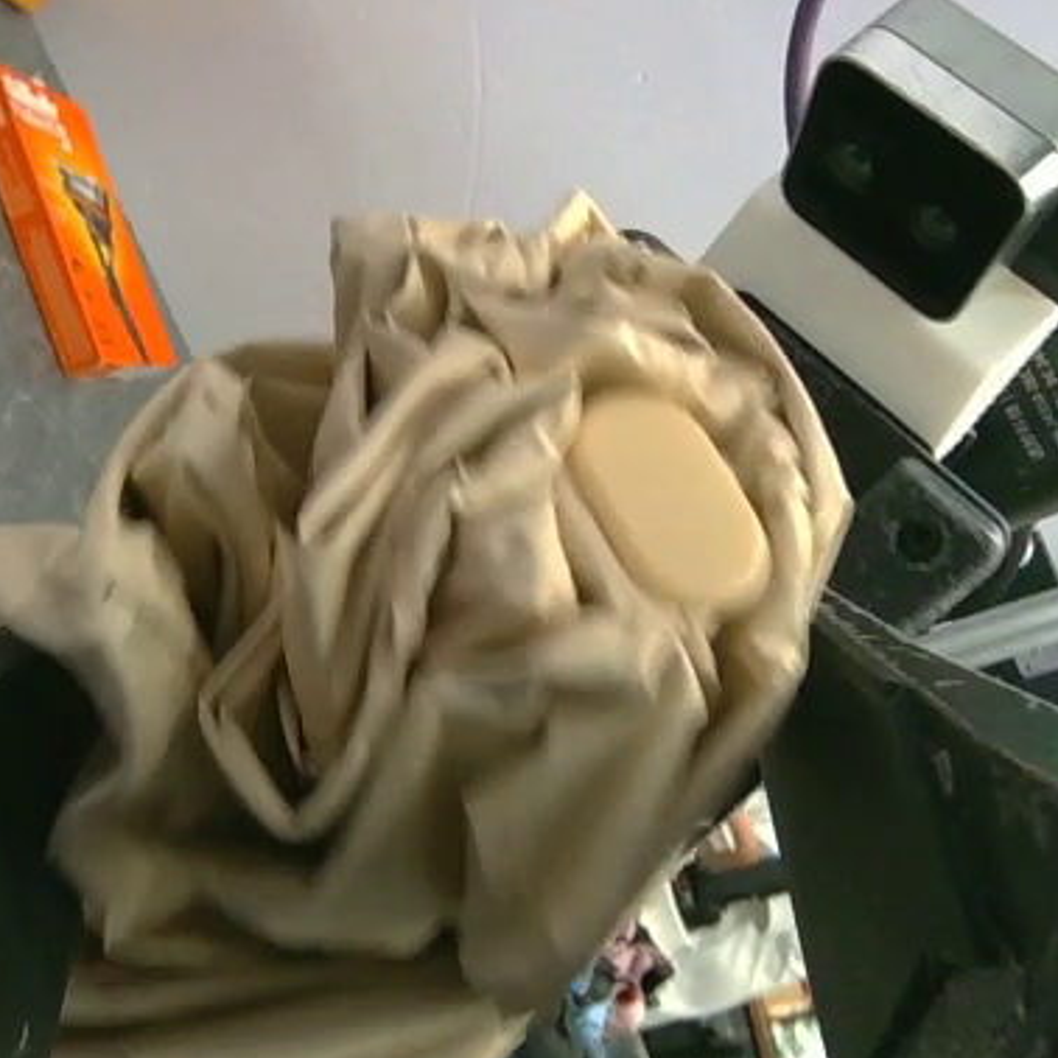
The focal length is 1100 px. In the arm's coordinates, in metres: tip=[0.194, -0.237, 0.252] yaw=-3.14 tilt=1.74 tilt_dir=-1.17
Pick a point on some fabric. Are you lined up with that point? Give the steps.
Fabric: at (415, 740)
Going straight down, the gripper lands: left of the image
Offset right in the image ~ -0.014 m (measured parallel to the ground, though from here the point appears right of the landing spot)
Offset up in the image ~ -0.048 m
Image right, in the arm's axes = (cos(yaw), sin(yaw)) = (cos(-3.14), sin(-3.14)) = (-1.000, -0.002)
Image up, in the arm's axes = (-sin(yaw), cos(yaw)) = (0.002, -1.000)
Move = offset right * image right + offset up * image up = -0.014 * (-1.000, -0.002) + (-0.048) * (0.002, -1.000) = (0.014, 0.048) m
Target = tip + move = (0.194, -0.237) + (0.014, 0.048) = (0.208, -0.189) m
Length of the move = sqrt(0.014**2 + 0.048**2) = 0.050 m
Lined up (within 0.02 m)? 0.050 >= 0.02, so no
